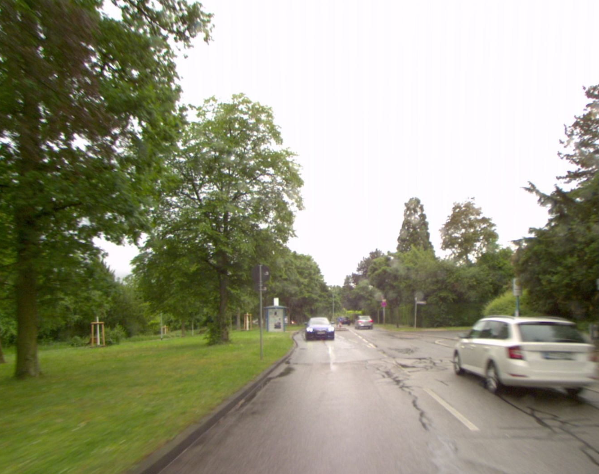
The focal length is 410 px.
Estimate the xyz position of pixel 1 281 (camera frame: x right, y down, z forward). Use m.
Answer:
(-8.16, 1.35, 12.26)

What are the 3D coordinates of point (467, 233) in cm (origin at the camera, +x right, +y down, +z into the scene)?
(1627, -31, 3866)

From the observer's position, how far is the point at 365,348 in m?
18.4

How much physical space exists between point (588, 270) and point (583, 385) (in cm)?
1260

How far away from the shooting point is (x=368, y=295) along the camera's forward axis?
2416 inches

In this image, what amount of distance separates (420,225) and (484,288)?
70.4 feet

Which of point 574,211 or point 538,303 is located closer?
point 574,211

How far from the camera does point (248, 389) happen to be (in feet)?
27.4

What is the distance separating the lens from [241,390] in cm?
804

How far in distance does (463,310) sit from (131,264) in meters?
28.2

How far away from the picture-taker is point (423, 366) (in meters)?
11.8

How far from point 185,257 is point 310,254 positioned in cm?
5256

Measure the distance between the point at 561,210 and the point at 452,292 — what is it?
885 inches

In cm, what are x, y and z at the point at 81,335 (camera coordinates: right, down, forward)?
(-2067, 968, 4055)

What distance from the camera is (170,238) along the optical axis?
2198 centimetres

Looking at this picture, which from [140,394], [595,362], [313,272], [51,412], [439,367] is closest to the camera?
[595,362]

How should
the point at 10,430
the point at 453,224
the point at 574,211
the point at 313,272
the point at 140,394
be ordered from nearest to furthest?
1. the point at 10,430
2. the point at 140,394
3. the point at 574,211
4. the point at 453,224
5. the point at 313,272

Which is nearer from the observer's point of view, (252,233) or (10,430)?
(10,430)

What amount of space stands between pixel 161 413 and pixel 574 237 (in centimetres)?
1700

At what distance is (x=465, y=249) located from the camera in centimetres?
3851

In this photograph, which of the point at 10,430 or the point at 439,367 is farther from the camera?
the point at 439,367

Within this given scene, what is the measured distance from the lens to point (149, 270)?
22.3 m

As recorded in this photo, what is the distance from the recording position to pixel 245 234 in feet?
76.5
